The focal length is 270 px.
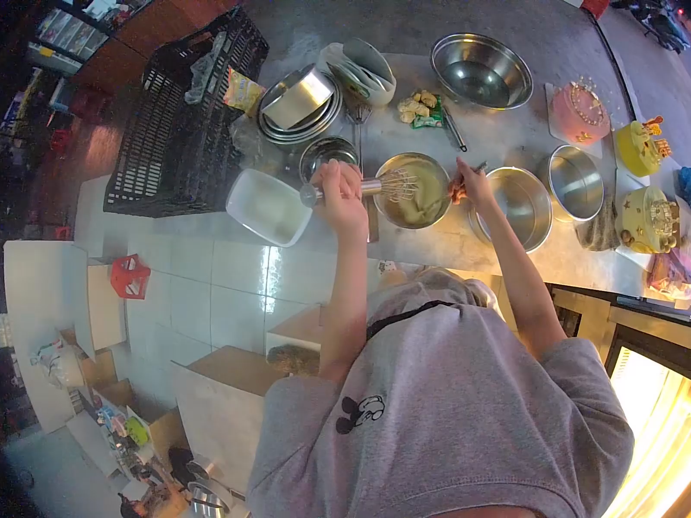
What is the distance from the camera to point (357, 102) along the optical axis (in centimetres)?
59.7

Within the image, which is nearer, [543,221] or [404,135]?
[543,221]

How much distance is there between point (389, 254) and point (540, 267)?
0.384 meters

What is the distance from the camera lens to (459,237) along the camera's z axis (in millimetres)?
565

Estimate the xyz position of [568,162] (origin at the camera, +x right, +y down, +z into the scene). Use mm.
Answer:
(595, -271, 493)

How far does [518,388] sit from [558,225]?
54.3cm

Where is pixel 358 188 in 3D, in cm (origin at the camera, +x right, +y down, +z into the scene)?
(1.5, -8.2, 30.4)

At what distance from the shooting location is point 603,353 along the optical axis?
1.776ft

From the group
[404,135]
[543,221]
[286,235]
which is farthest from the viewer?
[286,235]

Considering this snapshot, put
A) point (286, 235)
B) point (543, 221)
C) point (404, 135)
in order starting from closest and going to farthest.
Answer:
point (543, 221), point (404, 135), point (286, 235)

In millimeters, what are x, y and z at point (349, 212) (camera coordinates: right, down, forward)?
(4, -51, 288)

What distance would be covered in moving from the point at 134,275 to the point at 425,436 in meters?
2.336

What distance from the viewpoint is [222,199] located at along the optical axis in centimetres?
60.0

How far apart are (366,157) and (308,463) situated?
60.2 centimetres

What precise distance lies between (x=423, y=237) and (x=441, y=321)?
1.033 feet

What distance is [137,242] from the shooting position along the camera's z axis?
1.584 meters

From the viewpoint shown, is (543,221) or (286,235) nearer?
(543,221)

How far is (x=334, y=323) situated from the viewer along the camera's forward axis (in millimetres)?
343

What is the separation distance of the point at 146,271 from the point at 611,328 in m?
2.637

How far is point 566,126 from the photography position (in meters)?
0.471

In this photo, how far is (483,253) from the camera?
1.801 feet

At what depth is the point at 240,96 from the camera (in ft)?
1.839
